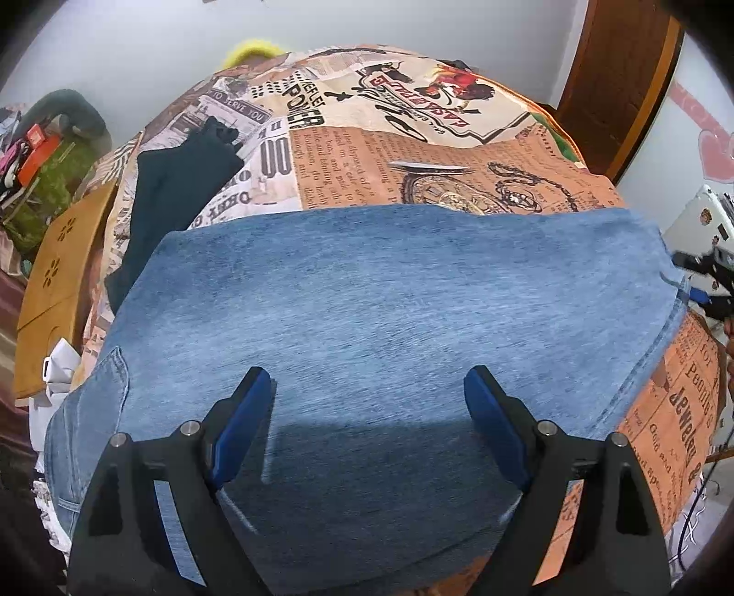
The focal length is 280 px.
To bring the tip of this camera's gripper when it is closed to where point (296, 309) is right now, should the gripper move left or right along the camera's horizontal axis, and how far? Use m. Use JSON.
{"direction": "left", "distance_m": 0.039}

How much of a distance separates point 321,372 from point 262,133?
0.308 m

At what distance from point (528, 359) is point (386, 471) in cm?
9.1

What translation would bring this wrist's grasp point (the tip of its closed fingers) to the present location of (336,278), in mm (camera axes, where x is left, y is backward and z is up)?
(18, -33, 45)

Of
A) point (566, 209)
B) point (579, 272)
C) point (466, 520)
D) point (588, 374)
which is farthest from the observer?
point (566, 209)

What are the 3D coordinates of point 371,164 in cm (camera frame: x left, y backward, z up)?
(-0.4, -26.5, 13.4)

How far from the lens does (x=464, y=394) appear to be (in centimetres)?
10.7

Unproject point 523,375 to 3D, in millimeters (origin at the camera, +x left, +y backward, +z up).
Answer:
(-77, -121, -39)

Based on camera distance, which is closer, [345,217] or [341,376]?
[341,376]

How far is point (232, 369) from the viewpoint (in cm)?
12.6

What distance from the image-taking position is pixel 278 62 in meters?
0.471

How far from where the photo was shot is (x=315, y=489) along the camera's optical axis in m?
0.095

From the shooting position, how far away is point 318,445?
0.342 feet

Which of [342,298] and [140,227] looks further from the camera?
[140,227]

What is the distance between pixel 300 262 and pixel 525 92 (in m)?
2.322

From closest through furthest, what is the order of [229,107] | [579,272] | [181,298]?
[181,298], [579,272], [229,107]

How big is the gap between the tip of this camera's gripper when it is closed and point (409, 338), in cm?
2.6

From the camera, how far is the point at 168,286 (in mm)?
167

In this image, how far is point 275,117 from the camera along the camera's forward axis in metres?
0.452

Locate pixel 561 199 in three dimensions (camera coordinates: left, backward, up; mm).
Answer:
(-233, -267, 117)

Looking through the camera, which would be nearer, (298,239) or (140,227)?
(298,239)

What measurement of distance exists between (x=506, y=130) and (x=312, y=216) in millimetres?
375

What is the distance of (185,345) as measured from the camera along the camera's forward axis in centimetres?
13.9

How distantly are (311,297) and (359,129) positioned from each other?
0.238 meters

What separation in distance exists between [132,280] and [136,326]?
137 millimetres

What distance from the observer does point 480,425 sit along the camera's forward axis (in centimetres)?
9.0

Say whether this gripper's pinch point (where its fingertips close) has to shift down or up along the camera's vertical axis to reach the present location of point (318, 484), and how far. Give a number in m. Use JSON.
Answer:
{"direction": "down", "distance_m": 0.043}
